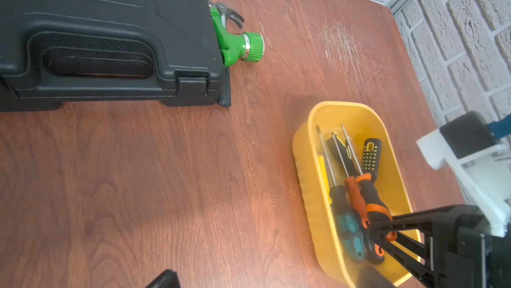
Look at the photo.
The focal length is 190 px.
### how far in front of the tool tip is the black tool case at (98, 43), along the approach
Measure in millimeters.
151

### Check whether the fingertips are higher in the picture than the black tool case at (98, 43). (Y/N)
N

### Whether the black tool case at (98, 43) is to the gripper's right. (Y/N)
N

